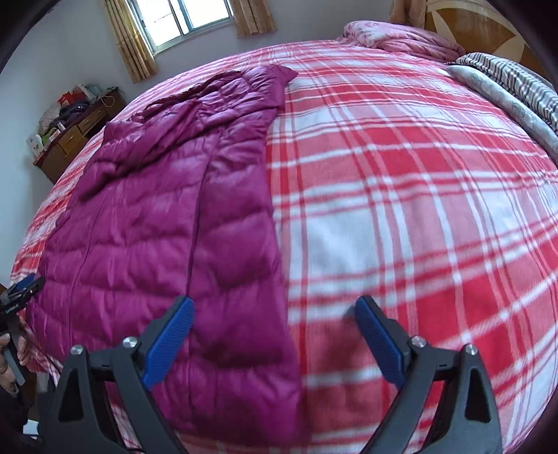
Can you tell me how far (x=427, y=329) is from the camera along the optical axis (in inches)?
3.01

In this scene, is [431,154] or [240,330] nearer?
[240,330]

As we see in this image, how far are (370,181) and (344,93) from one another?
19.9cm

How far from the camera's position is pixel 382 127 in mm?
170

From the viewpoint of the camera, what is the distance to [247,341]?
95 mm

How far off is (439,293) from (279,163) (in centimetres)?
14.3

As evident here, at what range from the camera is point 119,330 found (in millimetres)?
105

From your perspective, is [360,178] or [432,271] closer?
[432,271]

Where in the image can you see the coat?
[156, 227]

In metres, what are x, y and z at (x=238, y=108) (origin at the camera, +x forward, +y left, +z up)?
(0.217, 0.041, 0.155)

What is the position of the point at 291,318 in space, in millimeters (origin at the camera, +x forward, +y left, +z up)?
(99, -9, -39)

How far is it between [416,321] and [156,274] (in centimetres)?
15.5

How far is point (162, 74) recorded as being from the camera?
1.499 meters

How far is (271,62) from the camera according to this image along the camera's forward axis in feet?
1.567

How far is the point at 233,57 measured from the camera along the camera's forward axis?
2.724 ft

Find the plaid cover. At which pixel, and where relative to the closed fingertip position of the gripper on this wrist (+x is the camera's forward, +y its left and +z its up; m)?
(401, 209), offset (-0.015, -0.079, 0.054)

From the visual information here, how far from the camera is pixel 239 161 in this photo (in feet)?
0.544

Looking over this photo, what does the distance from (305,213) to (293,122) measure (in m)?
0.135

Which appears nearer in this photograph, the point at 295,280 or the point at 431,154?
the point at 295,280

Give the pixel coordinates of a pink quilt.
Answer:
[401,37]
